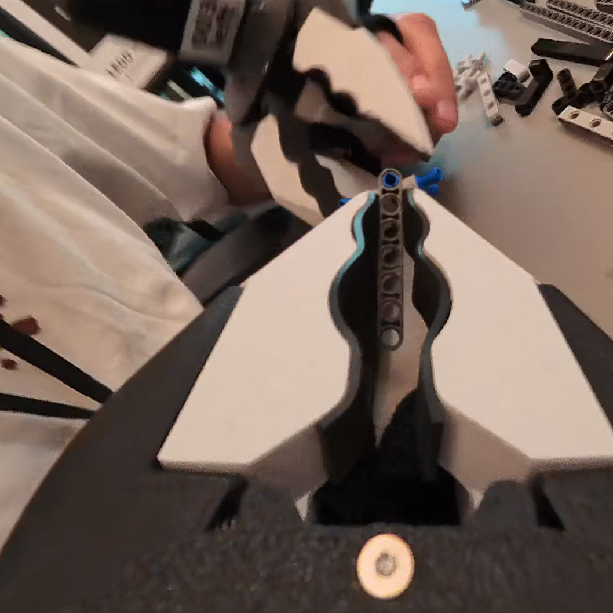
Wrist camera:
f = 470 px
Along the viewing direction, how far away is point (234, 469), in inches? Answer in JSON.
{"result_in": 2.7}
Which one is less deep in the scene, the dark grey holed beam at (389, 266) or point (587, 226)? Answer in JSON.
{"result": "dark grey holed beam at (389, 266)"}
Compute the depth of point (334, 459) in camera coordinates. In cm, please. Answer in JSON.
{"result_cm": 7.7}
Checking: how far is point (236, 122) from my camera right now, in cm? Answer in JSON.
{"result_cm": 24.0}
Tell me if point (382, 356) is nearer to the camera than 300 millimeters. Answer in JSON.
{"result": true}
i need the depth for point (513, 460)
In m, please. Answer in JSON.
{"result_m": 0.063}
